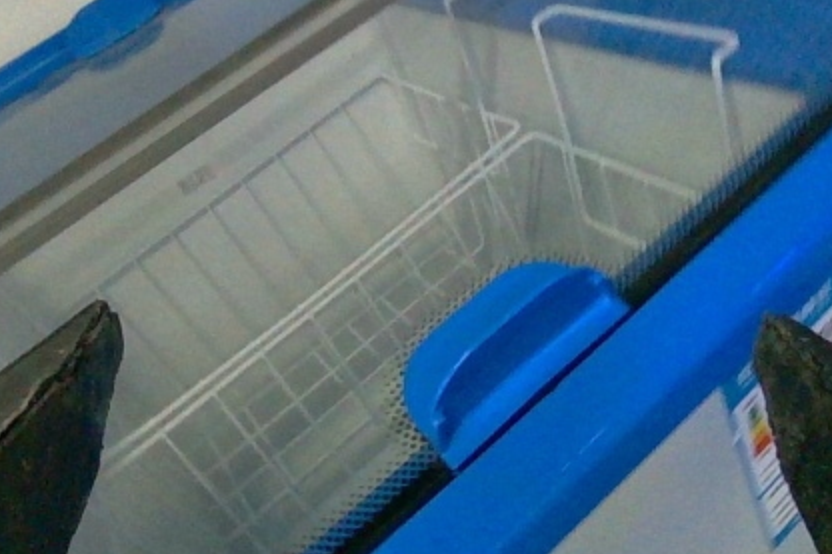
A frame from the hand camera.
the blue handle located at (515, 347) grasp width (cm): 3.6
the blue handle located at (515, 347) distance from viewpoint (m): 0.252
